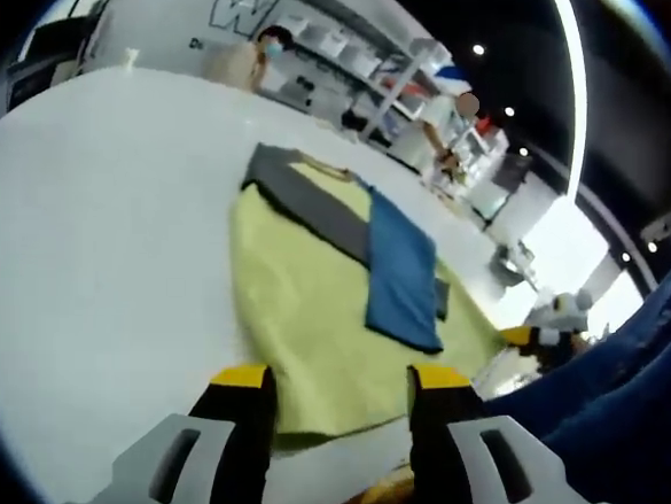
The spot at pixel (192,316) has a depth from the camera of 12.3 centimetres.
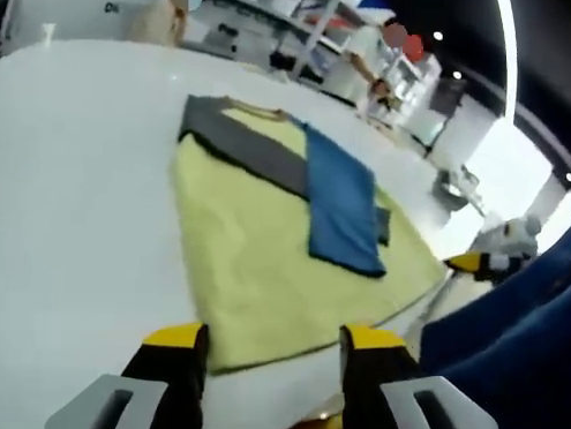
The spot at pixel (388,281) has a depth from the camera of 23.9 centimetres.
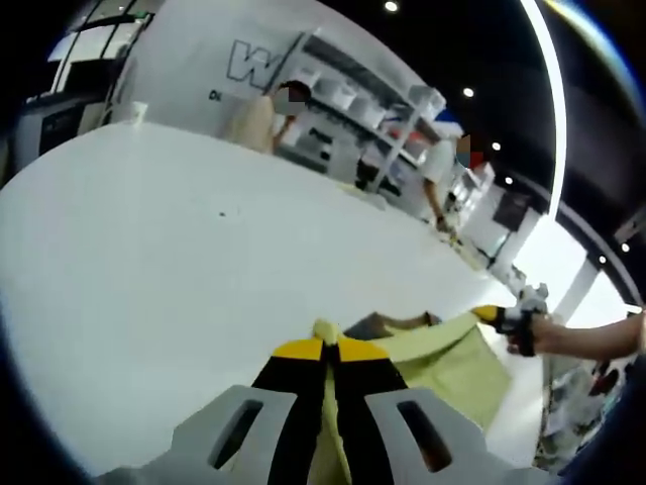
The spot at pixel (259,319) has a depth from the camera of 18.3 centimetres.
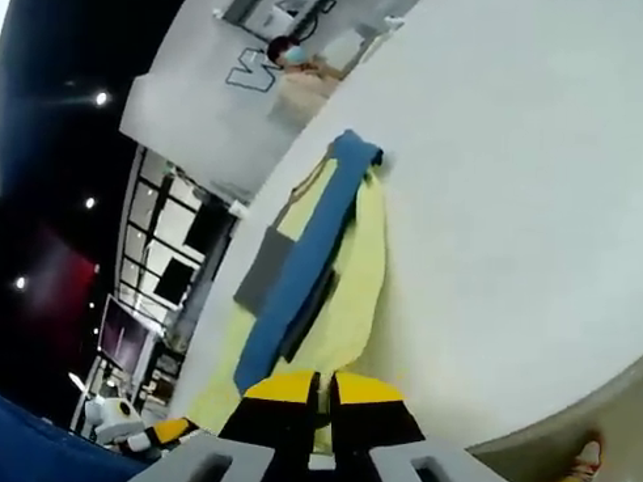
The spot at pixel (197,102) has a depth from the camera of 228.9 centimetres.
